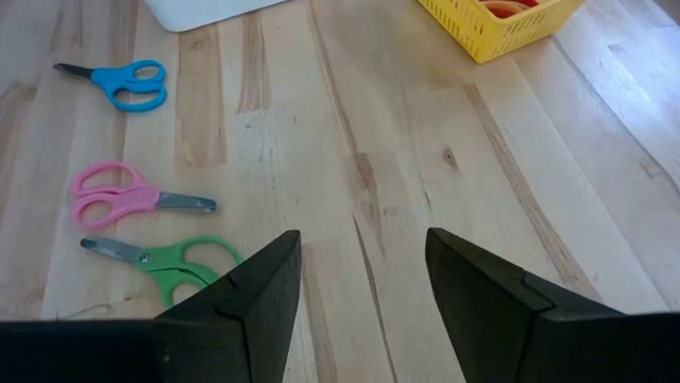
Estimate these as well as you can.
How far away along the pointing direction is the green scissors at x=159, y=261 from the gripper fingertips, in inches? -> 4.3 in
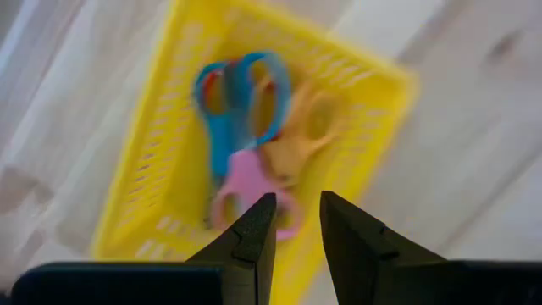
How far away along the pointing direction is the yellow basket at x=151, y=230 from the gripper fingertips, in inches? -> 2.4 in
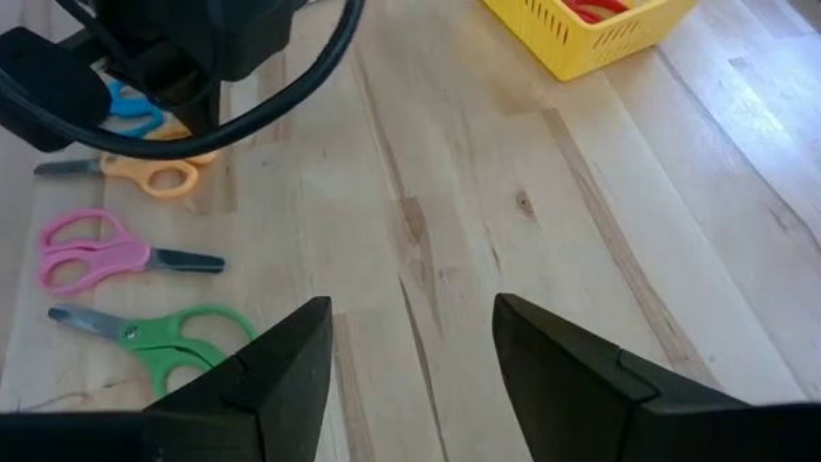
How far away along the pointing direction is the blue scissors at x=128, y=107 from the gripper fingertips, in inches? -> 9.3 in
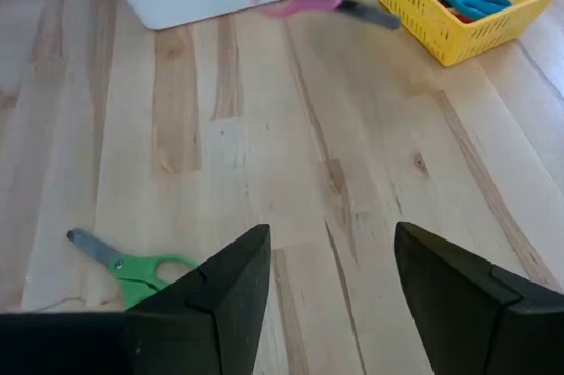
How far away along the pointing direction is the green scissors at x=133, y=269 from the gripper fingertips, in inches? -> 4.2 in
